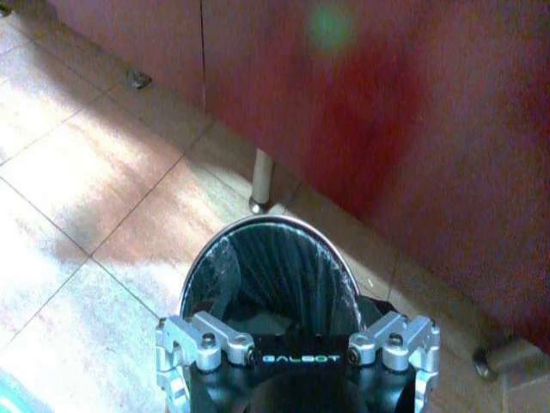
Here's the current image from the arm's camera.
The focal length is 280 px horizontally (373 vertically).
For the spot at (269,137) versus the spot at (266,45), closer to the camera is the spot at (266,45).
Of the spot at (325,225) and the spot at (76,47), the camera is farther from the spot at (76,47).
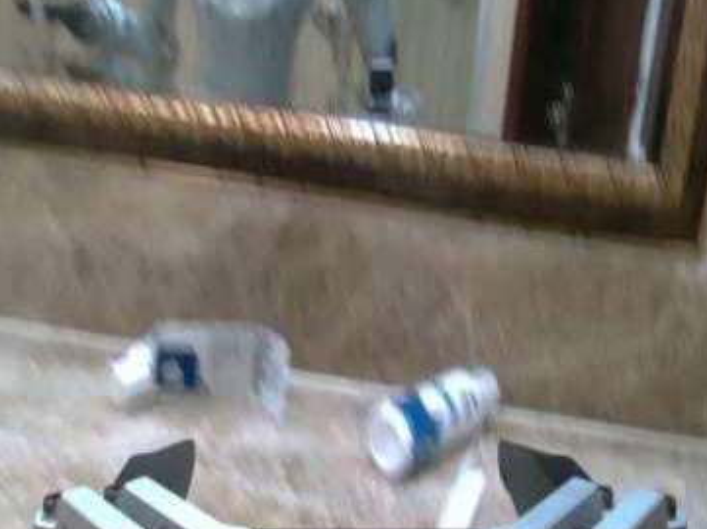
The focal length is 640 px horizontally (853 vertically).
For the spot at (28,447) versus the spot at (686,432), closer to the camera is the spot at (28,447).
